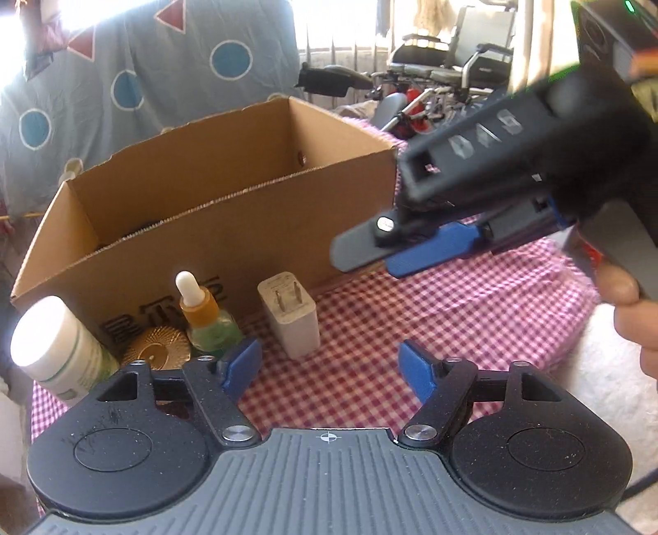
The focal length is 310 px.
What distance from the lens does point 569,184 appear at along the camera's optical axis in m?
0.078

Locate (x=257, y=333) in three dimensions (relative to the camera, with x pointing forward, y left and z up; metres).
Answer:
(0.228, 0.056, -0.047)

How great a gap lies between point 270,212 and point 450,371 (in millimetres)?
142

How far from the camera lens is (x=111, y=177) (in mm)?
279

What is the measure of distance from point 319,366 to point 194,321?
0.304 feet

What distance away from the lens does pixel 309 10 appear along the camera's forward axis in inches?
45.06

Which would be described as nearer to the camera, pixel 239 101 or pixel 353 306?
pixel 353 306

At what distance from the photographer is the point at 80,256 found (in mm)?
249

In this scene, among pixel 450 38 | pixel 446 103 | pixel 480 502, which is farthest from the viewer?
pixel 450 38

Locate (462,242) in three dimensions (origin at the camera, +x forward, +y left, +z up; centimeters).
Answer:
(14.9, -6.8, 1.5)

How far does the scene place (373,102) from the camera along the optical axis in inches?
58.92

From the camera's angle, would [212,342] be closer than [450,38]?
Yes

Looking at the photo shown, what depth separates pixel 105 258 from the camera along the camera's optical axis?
0.145m

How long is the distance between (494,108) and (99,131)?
1.588 m

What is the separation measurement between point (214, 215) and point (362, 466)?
0.157 metres

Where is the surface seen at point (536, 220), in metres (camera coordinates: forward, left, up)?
(0.121, -0.097, 0.024)

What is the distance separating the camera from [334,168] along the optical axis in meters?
0.193

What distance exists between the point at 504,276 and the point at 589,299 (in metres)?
0.102

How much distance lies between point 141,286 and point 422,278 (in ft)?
0.727

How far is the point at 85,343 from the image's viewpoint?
13.1 centimetres

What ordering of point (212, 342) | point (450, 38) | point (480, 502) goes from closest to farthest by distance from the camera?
point (480, 502) < point (212, 342) < point (450, 38)

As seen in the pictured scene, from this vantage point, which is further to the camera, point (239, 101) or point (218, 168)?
point (239, 101)

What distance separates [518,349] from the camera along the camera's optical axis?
204 mm
